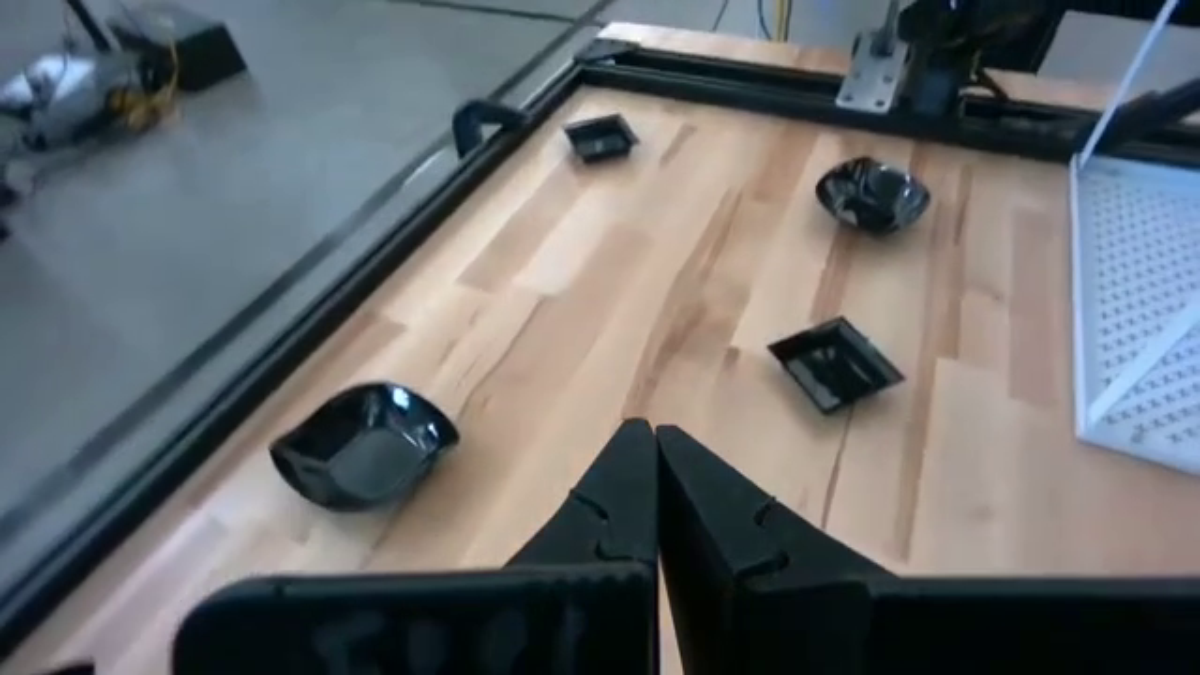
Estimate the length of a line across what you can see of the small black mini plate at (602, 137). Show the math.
Actual size ≈ 6.1 cm
Opposite edges: (571, 145), (632, 132)
Apparent size = √((632 - 571)² + (145 - 132)²) = 62 px
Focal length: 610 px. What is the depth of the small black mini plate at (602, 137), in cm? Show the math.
Depth = focal length × actual size / apparent size = 610 × 6.1 / 62 = 60.0 cm
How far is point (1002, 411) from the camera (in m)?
0.374
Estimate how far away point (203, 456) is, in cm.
37.8
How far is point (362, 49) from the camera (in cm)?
294.2
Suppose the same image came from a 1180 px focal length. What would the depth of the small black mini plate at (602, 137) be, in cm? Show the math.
Depth = focal length × actual size / apparent size = 1180 × 6.1 / 62 = 116.1 cm
